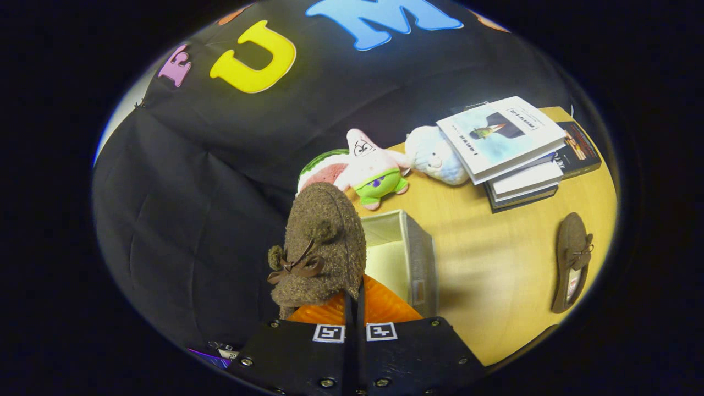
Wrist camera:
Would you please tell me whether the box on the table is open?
Yes, the box on the table is open.
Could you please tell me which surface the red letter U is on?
The U is yellow, on black cloth.
Estimate the distance from the camera to the brown fuzzy shoe at x=322, y=242. [m]
0.121
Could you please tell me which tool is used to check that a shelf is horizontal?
A spirit level
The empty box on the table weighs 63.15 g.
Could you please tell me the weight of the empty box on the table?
63.15 g
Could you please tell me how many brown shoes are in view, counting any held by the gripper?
There are two brown shoes in view.
Out of the tabletop at x=495, y=264 and the storage box at x=410, y=258, which is closer in?
storage box
